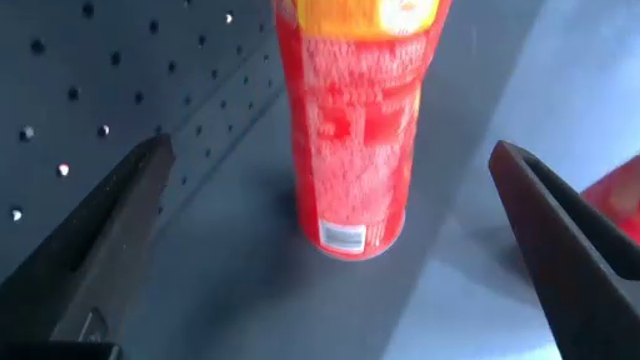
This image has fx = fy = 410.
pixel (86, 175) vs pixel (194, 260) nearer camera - pixel (86, 175)
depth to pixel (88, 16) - 15.1 cm
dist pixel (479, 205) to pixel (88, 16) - 23.4 cm
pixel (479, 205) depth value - 26.4 cm
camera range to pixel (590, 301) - 8.4 cm
